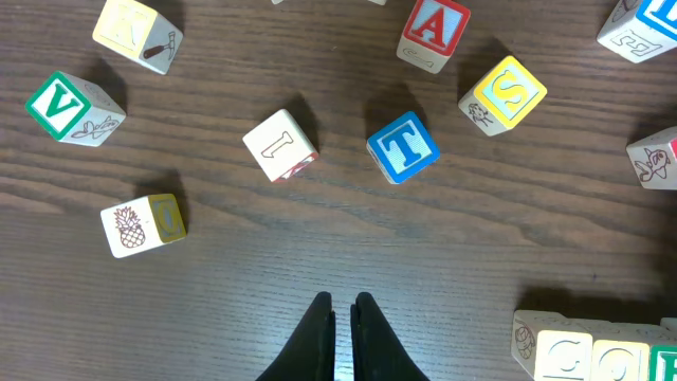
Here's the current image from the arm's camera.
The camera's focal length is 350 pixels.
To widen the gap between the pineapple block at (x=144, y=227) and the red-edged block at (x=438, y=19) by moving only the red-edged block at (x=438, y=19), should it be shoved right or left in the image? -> right
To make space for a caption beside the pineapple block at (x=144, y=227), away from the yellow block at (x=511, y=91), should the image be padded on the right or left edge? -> left
